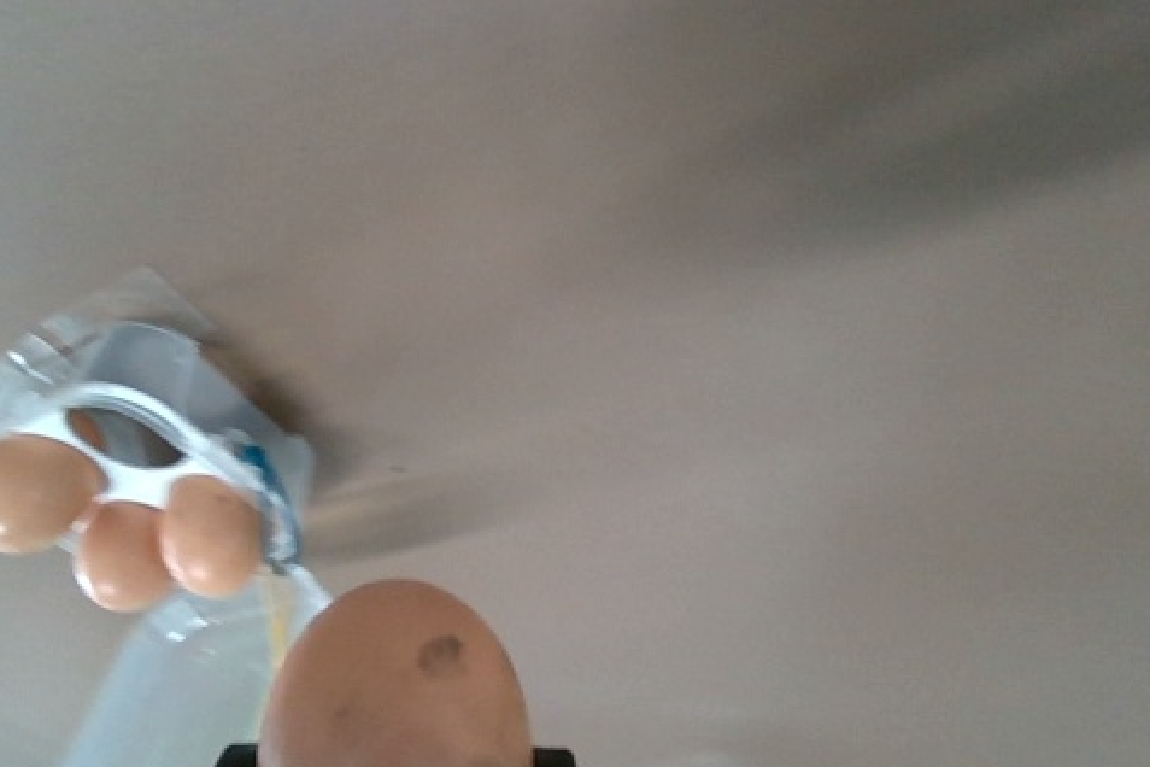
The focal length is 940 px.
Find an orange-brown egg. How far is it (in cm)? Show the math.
Location: (116, 565)
Endpoints: (124, 502), (124, 611)
Size in the image = 611 - 502 = 109 px
Actual size ≈ 4.0 cm
Depth = focal length × actual size / size in the image = 940 × 4.0 / 109 = 34.5 cm
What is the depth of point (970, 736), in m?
0.47
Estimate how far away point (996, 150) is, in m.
0.22
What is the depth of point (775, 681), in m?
0.45
